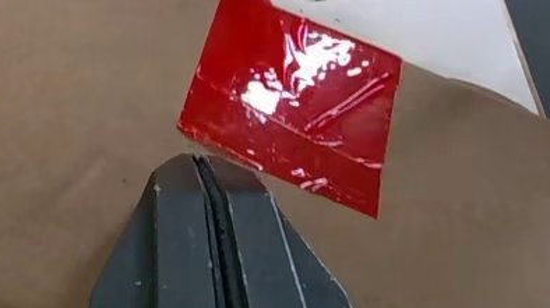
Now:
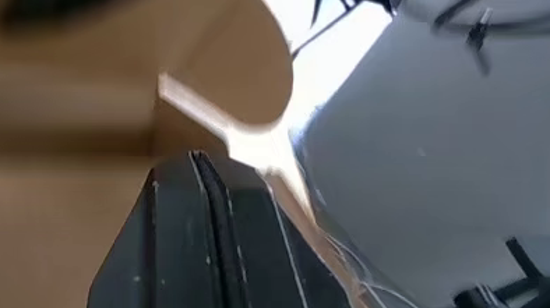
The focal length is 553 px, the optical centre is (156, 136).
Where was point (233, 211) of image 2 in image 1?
on the gripper
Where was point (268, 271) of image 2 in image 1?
on the gripper
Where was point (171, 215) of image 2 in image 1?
on the gripper
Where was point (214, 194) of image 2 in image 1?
on the gripper
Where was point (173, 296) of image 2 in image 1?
on the gripper
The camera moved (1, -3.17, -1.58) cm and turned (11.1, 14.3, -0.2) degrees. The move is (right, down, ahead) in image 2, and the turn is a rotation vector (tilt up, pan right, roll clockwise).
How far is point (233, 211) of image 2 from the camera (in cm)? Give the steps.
Same point in image 1: it moves with the camera, so can't triangulate
Depth by eye ≈ 7.1 cm
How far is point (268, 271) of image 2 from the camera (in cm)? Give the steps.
Same point in image 1: it moves with the camera, so can't triangulate
Depth by eye ≈ 6.4 cm
